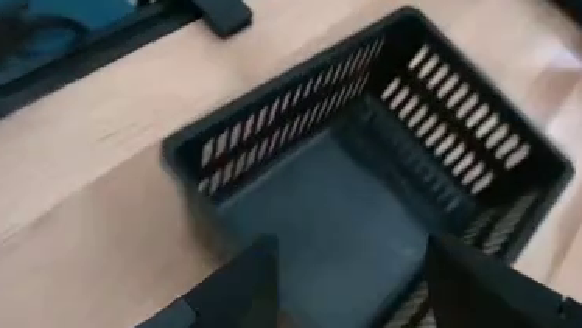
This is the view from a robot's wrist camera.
(1) How far from the camera would you say the spot at pixel column 372, row 45 is?
Solution: 24.2 centimetres.
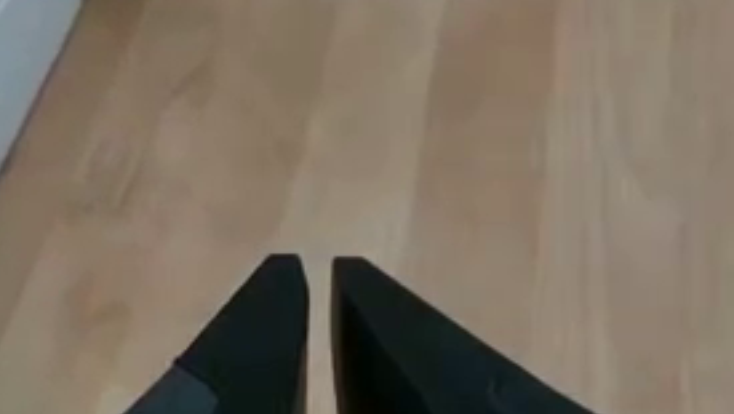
(2) How far from the camera would you say the spot at pixel column 609, row 241 is?
Solution: 32.9 centimetres.
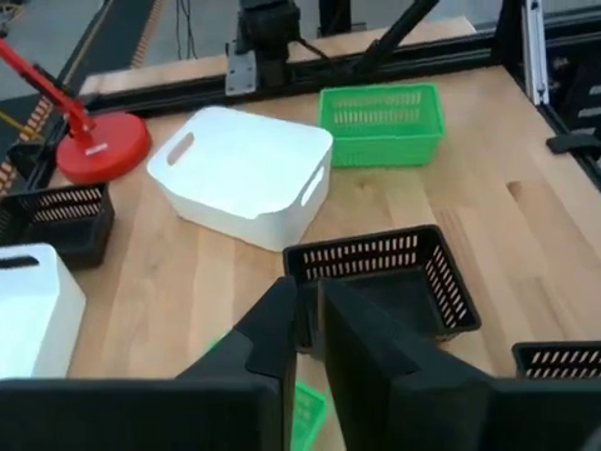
(3) How far from the camera would you say the spot at pixel column 11, row 307 is?
Solution: 44.6 centimetres.
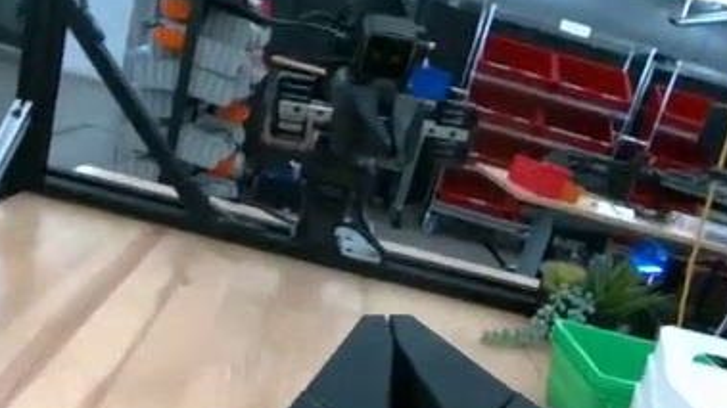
(4) How far from the camera would you say the spot at pixel column 210, row 112 is?
Solution: 251.0 centimetres.
